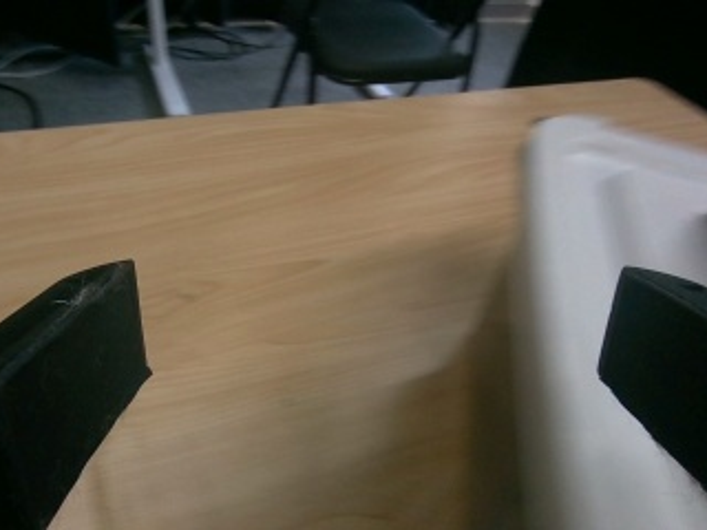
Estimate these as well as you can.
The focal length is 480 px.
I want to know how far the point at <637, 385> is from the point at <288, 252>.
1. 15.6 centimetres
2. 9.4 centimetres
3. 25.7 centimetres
3

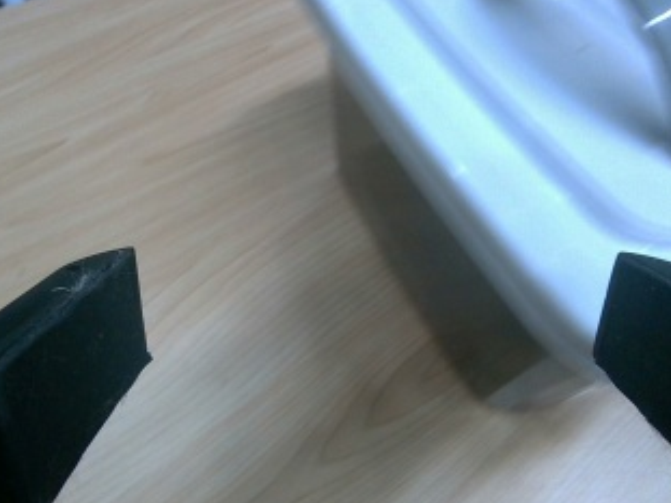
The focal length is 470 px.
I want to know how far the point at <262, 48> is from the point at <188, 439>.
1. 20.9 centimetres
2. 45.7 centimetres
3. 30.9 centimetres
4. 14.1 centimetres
3

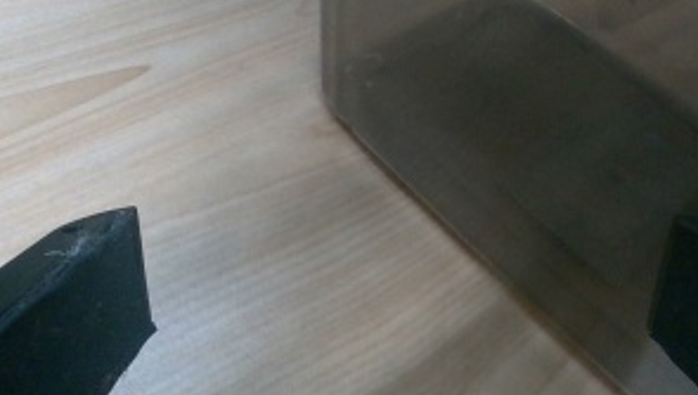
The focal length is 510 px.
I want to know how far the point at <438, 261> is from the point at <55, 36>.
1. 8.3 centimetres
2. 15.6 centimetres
2

